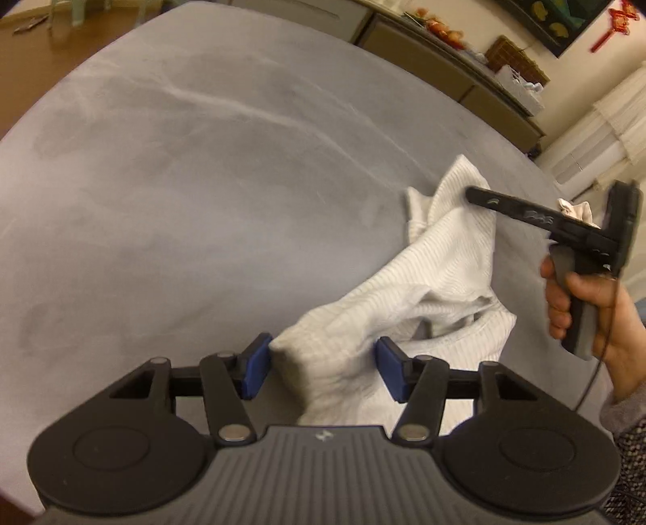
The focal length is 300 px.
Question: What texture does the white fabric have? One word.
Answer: Ribbed

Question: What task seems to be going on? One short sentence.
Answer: A white cloth item is being handled on a table with grippers.

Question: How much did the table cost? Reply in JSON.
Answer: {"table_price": null, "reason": "can't tell from the photo"}

Question: Which is at a greater distance from the camera, the point at <424, 104> or the grey table seen at <182, 202>?
Answer: point at <424, 104>

